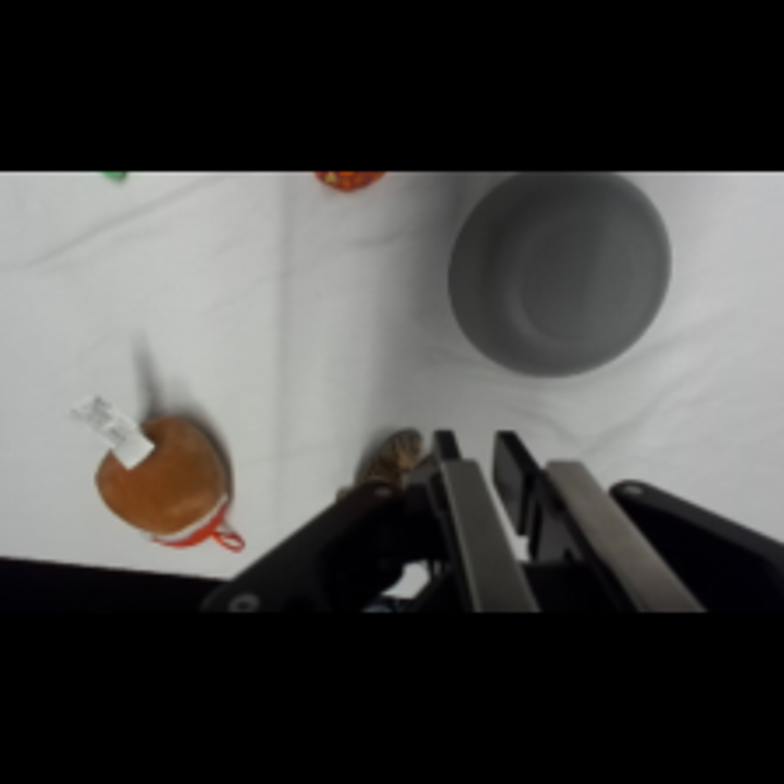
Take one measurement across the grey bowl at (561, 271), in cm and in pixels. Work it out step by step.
Physical span ≈ 15.7 cm
Opposite edges: (449, 276), (666, 276)
Span in the image = 666 − 449 = 217 px
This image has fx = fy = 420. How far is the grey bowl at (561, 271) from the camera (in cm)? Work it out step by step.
Depth = focal length × physical span ÷ span in the image = 420 × 15.7 ÷ 217 = 30.4 cm
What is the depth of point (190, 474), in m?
0.370
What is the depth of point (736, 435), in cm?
40.1
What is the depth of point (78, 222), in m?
0.356
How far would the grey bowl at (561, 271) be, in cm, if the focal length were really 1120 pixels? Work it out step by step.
Depth = focal length × physical span ÷ span in the image = 1120 × 15.7 ÷ 217 = 81.0 cm
